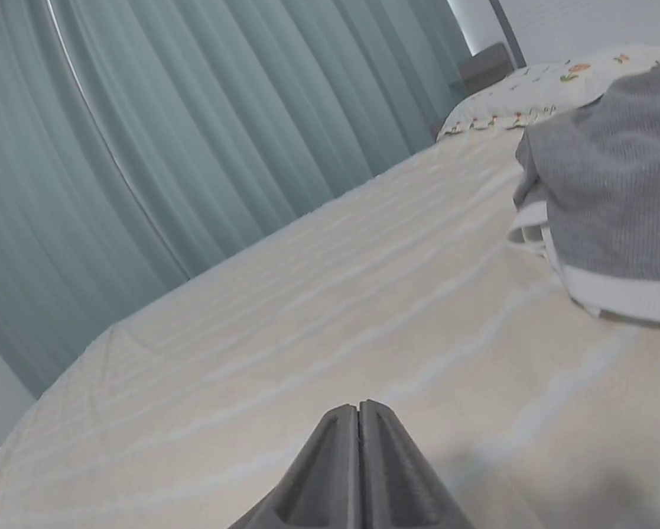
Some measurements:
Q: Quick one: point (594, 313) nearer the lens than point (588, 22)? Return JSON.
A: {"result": true}
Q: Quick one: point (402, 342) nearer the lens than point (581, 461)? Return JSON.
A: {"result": false}
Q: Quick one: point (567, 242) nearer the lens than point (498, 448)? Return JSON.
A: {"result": false}
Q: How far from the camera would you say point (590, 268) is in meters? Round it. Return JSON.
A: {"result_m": 0.16}
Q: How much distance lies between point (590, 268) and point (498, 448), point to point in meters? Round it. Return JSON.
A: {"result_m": 0.13}
